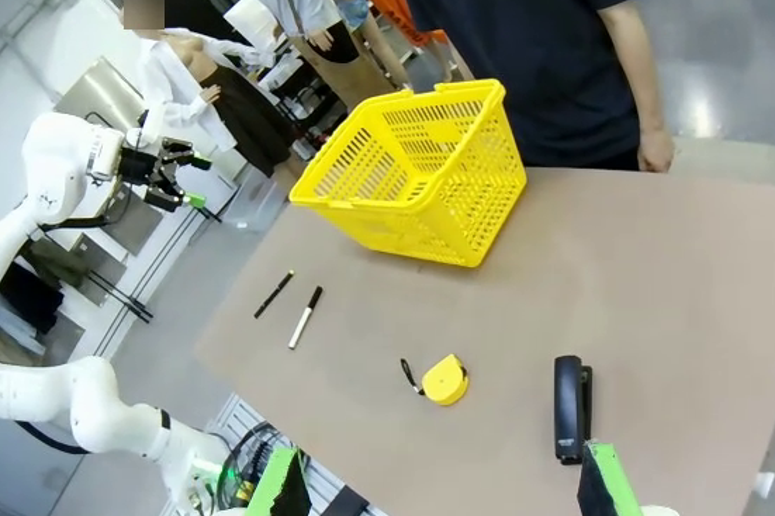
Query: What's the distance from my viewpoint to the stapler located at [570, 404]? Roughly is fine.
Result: 21 in
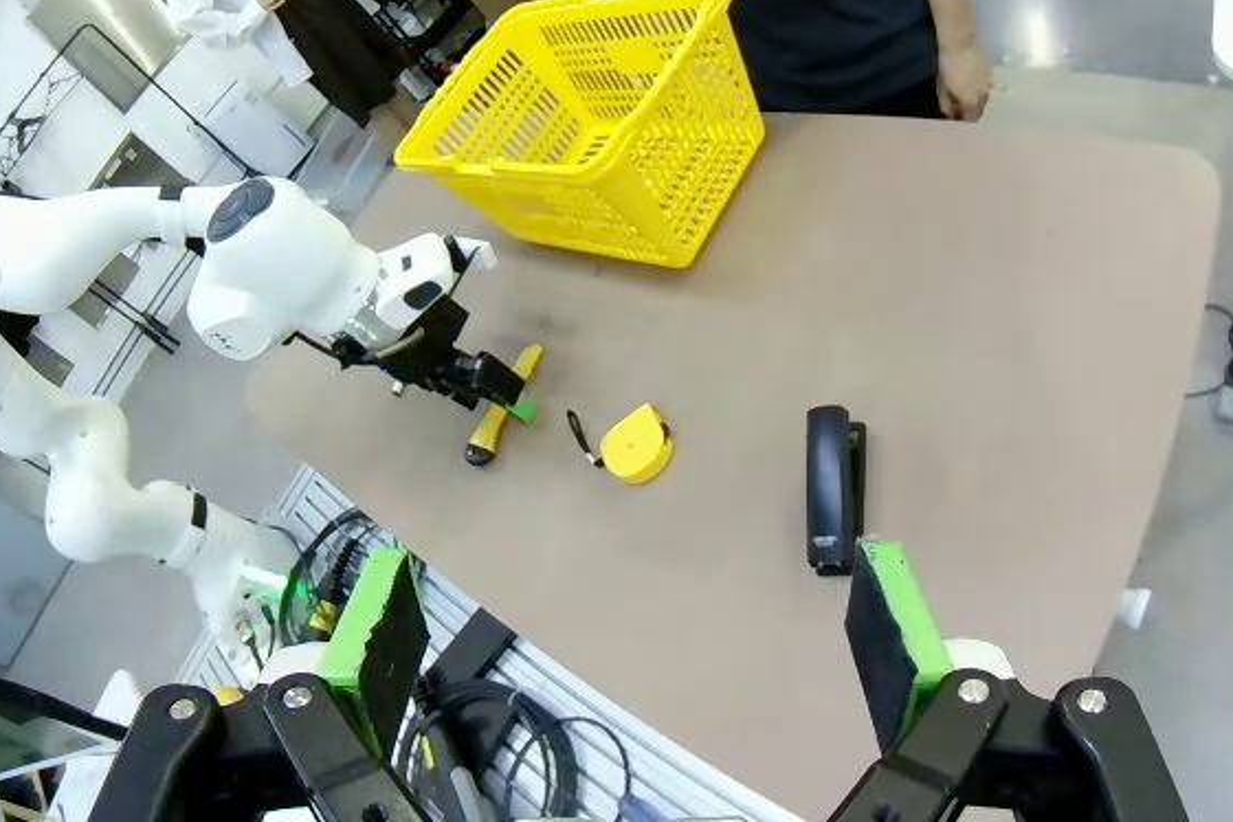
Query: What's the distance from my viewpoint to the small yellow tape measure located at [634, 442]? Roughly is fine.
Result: 26 in
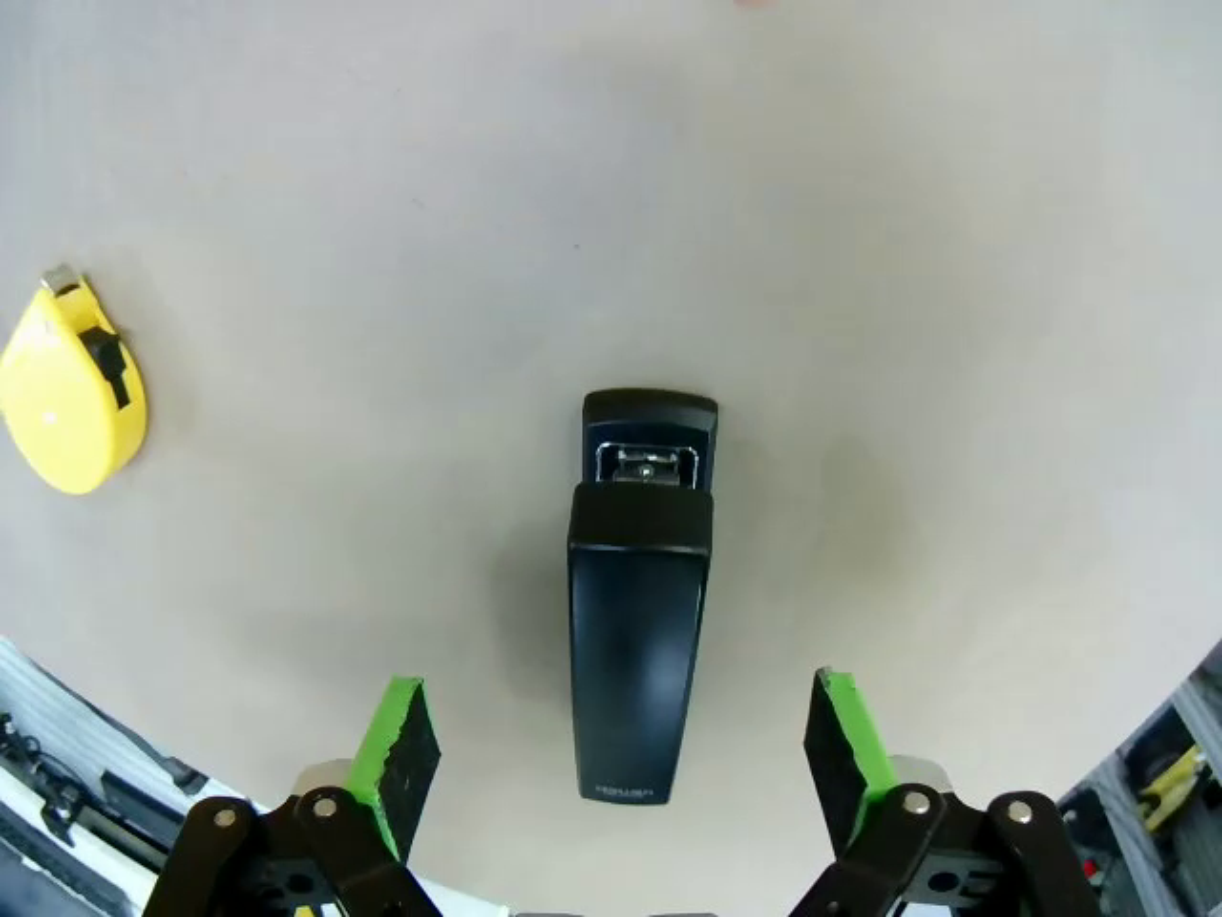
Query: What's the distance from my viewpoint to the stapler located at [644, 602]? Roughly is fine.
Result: 5 in
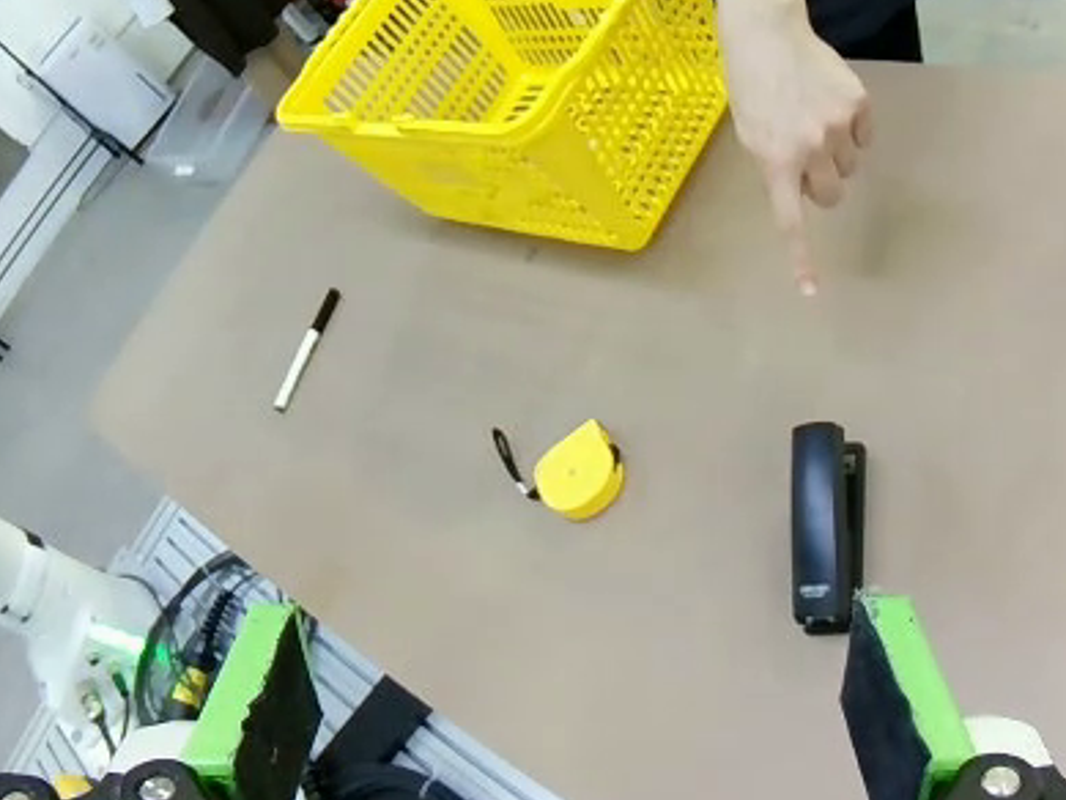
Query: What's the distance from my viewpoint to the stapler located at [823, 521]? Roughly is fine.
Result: 21 in
